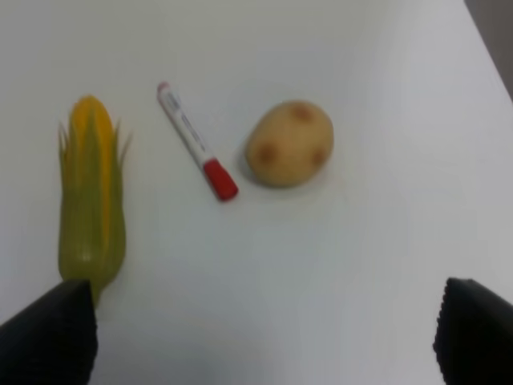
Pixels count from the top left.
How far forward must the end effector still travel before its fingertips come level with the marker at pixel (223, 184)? 0.277 m
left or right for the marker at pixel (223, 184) Left
